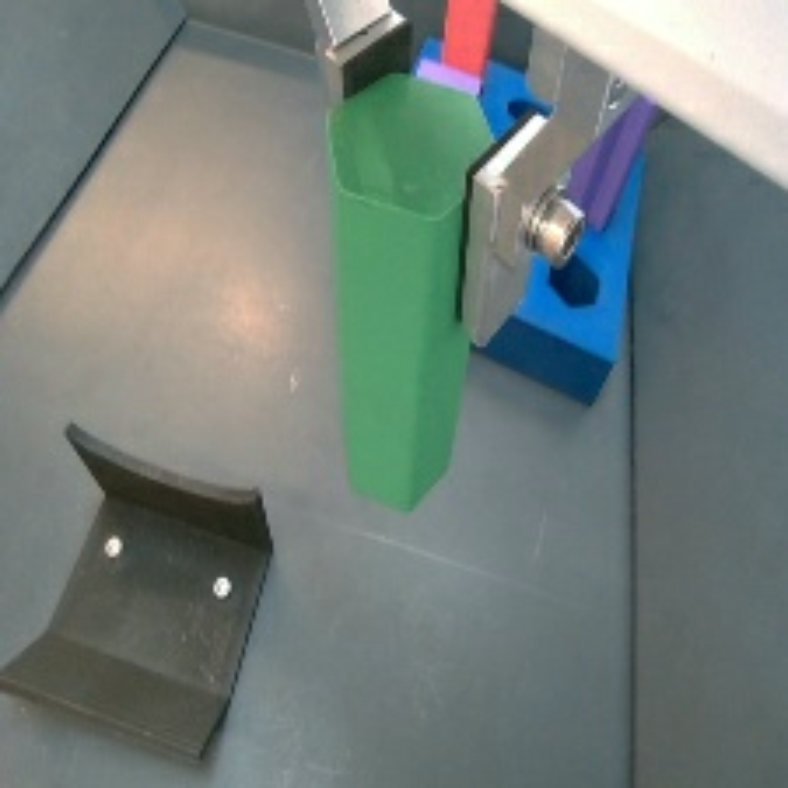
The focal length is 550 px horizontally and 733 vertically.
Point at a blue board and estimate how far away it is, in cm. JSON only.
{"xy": [562, 344], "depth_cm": 41.7}
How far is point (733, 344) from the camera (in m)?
0.403
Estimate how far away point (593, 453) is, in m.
0.429
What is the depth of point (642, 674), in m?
0.353
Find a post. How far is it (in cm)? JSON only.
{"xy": [404, 362], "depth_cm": 13.7}
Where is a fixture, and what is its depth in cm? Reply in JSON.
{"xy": [141, 590], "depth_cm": 34.9}
